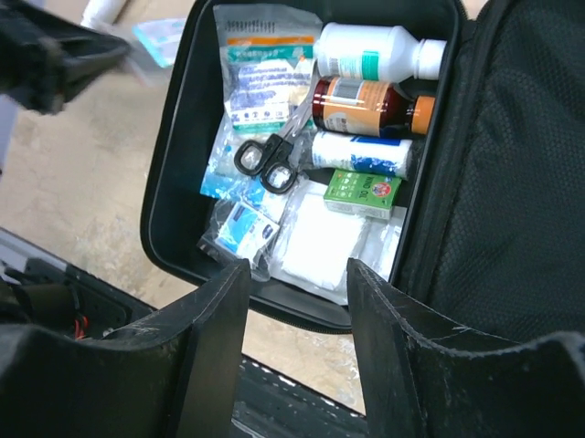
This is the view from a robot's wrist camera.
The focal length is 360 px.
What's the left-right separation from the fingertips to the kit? 0.11 metres to the right
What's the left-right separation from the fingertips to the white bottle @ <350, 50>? 0.04 metres to the right
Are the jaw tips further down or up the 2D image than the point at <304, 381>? up
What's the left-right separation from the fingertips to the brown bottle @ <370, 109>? 0.06 metres to the right
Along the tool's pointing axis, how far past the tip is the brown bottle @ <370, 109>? 0.17 metres
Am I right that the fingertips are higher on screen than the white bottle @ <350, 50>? no
